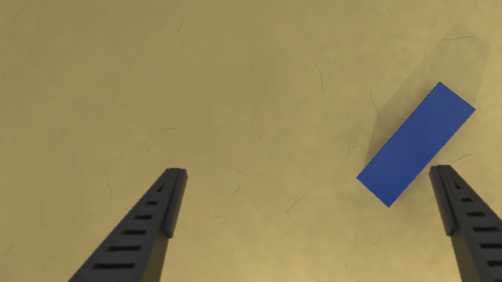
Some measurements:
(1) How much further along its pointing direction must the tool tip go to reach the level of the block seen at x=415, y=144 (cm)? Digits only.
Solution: 4.4
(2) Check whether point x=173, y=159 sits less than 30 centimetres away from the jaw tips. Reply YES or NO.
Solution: YES.
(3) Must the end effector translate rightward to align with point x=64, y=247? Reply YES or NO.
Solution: NO.
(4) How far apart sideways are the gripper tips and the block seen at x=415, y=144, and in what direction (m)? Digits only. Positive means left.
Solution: -0.050
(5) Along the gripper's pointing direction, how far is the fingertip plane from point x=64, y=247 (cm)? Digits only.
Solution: 5.3
